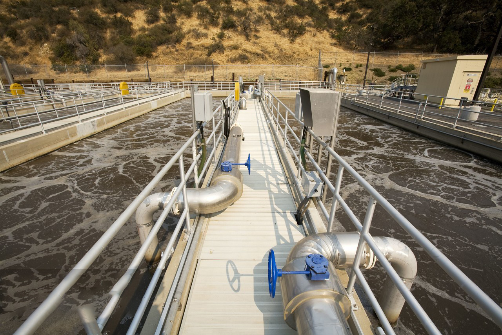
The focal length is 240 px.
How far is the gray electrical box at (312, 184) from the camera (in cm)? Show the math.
Endpoints: (312, 171), (312, 197)
True span ≈ 35.9 cm
Span in pixels = 197 - 171 = 26 px
Distance from the camera = focal length × true span / span in pixels = 240 × 35.9 / 26 = 331.4 cm
